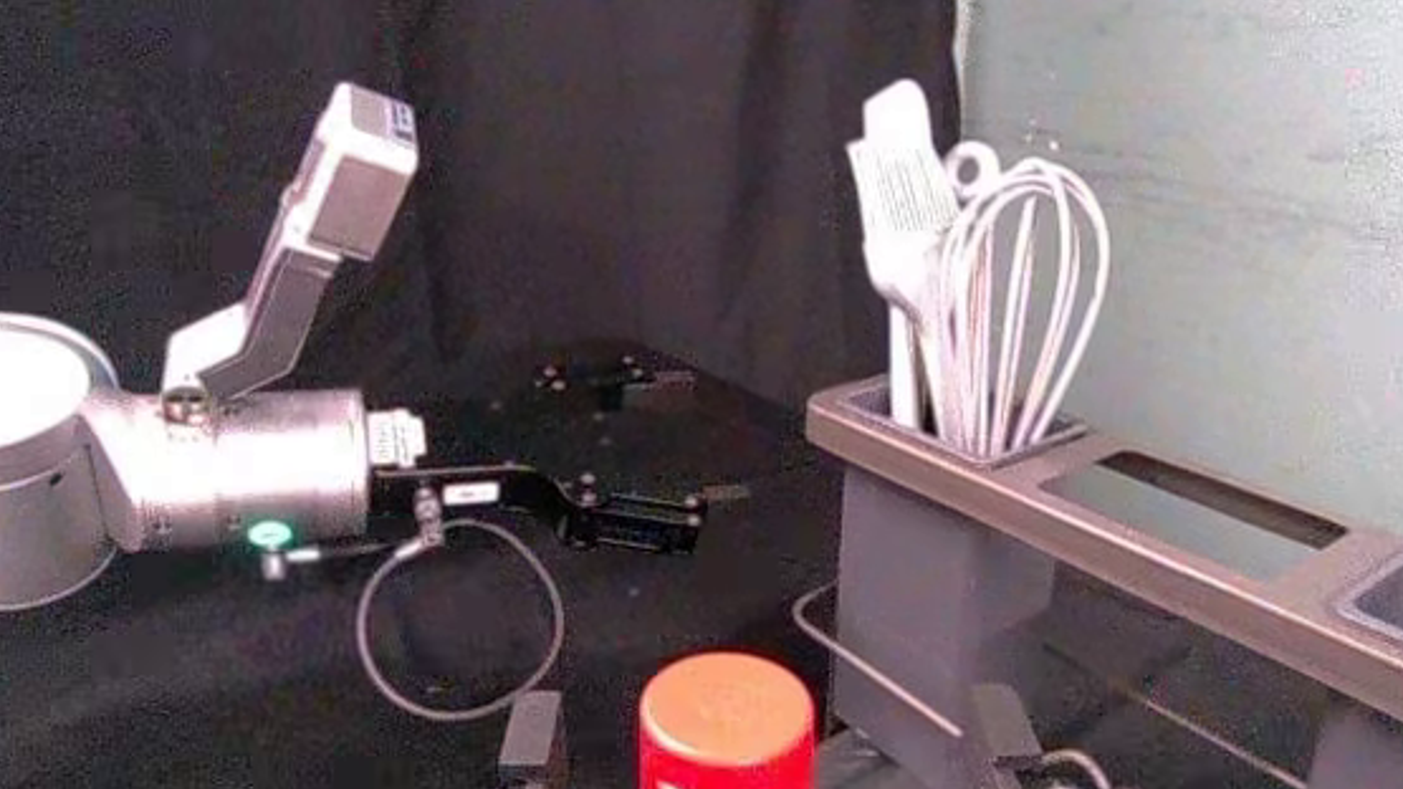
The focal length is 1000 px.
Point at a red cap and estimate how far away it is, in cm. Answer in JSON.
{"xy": [724, 759], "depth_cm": 15.1}
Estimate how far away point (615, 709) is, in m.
0.425
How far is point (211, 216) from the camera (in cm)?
73.6
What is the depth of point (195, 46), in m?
0.694
